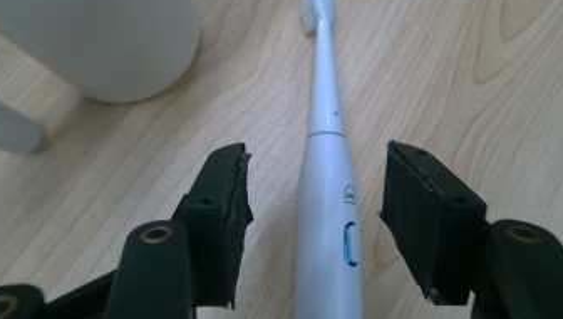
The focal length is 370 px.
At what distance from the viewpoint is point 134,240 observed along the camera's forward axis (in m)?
0.067

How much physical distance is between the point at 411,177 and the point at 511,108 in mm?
114

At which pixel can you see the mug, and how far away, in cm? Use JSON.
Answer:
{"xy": [91, 17], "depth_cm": 11.1}

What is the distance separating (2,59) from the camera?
0.176 m

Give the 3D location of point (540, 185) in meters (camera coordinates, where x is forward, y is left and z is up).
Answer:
(0.158, -0.112, -0.011)

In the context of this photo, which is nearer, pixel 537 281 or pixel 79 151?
pixel 537 281

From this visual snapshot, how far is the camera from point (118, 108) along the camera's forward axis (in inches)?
6.66

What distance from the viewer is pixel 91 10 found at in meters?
0.109

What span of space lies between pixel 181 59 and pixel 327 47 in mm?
65

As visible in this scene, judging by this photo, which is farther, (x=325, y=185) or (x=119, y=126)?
(x=119, y=126)

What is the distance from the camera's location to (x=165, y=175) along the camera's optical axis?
0.529ft

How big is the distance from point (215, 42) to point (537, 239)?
15.4 cm

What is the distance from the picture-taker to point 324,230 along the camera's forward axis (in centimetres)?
13.4

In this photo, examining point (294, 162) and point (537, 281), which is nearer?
point (537, 281)

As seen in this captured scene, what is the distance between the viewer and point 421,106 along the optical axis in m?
0.168

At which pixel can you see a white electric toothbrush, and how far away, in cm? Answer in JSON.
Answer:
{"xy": [327, 227], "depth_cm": 13.4}

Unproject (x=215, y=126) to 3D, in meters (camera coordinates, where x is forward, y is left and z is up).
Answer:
(0.166, 0.030, 0.015)

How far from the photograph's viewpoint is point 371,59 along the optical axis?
6.84 inches

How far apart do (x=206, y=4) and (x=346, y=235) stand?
0.132 metres
